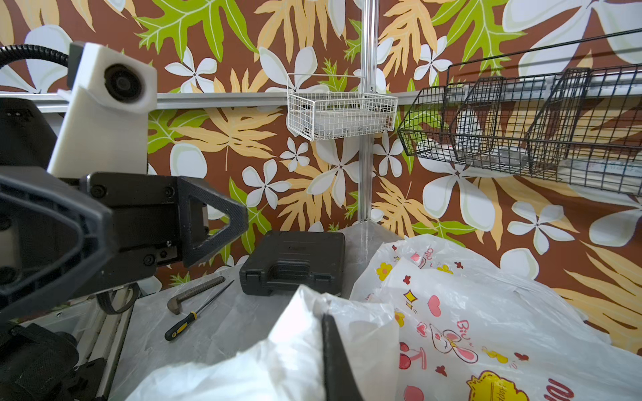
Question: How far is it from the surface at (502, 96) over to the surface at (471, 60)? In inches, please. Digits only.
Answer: 3.8

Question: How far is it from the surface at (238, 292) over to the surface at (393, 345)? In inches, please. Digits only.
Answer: 19.0

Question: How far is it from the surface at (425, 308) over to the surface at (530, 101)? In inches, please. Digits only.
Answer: 15.3

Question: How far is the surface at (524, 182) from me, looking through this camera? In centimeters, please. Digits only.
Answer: 43.8

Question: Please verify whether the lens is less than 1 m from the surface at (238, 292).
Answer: yes

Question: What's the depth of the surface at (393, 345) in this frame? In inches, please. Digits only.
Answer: 5.0

